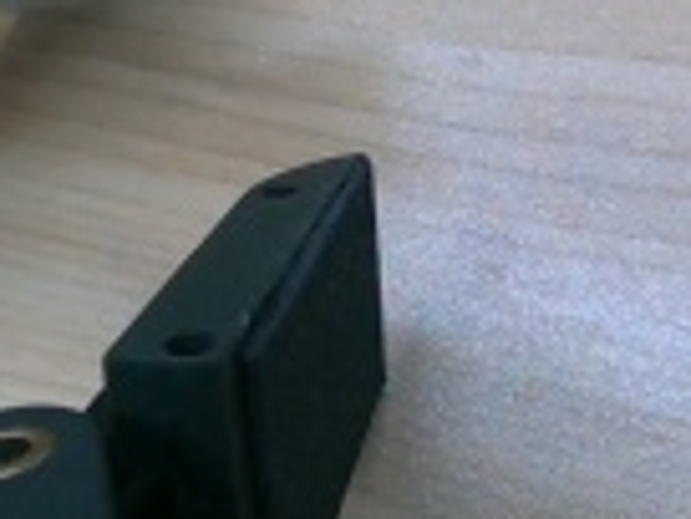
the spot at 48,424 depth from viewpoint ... 69 mm
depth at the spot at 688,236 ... 109 mm
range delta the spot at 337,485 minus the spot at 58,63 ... -50 mm
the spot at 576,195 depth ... 114 mm
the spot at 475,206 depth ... 115 mm
